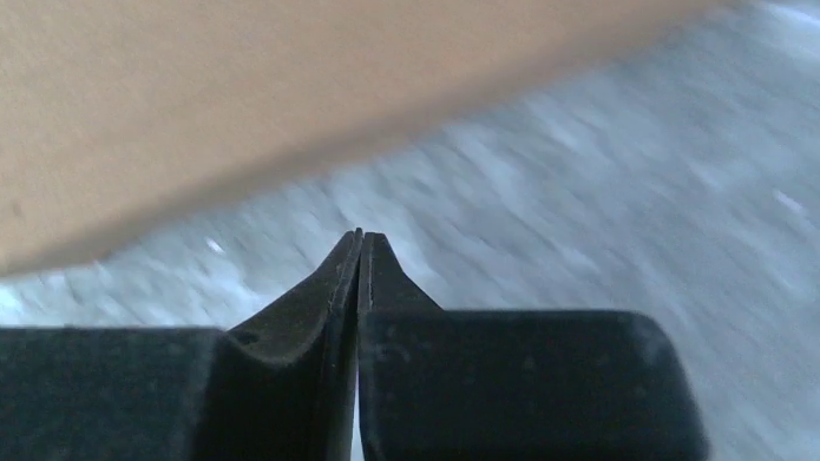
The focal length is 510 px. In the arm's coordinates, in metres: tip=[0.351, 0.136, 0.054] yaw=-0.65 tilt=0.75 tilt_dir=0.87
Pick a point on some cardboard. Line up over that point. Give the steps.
Cardboard: pixel (148, 53)
Where the gripper would land: (365, 217)
Offset right in the picture ≈ -0.073 m
Offset up in the picture ≈ 0.059 m
Picture right, in the arm's axes = (cos(yaw), sin(yaw)) = (cos(-0.65), sin(-0.65)) = (0.796, -0.605)
Picture up, in the arm's axes = (-sin(yaw), cos(yaw)) = (0.605, 0.796)
Move = offset right × picture right + offset up × picture up = -0.073 × (0.796, -0.605) + 0.059 × (0.605, 0.796) = (-0.022, 0.091) m
Target = tip + move = (0.351, 0.136) + (-0.022, 0.091) = (0.329, 0.227) m
Length of the move = √((-0.022)² + 0.091²) = 0.094 m
Already lined up (within 0.02 m)? 0.094 ≥ 0.02, so no
